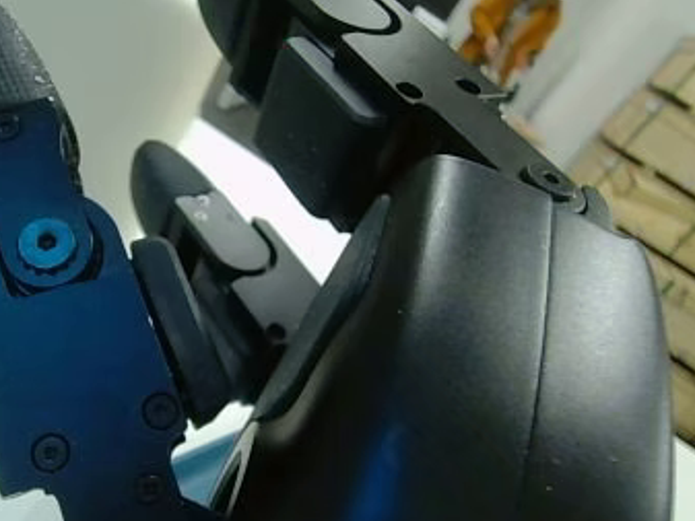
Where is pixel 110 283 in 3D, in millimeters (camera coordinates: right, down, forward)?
(-28, 3, 69)

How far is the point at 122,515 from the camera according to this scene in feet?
0.209

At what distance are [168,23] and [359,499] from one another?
168mm

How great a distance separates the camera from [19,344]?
65mm

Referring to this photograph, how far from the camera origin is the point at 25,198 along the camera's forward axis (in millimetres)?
69

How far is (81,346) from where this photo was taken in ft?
0.219

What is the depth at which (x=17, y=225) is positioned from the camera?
0.067 m

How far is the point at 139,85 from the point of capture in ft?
0.623

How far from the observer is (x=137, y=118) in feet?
0.639

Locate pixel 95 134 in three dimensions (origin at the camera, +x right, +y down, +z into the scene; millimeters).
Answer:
(-81, -41, 194)

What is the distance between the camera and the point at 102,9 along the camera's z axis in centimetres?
17.7

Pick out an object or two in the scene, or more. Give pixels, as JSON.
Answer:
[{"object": "person", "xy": [518, 5]}]
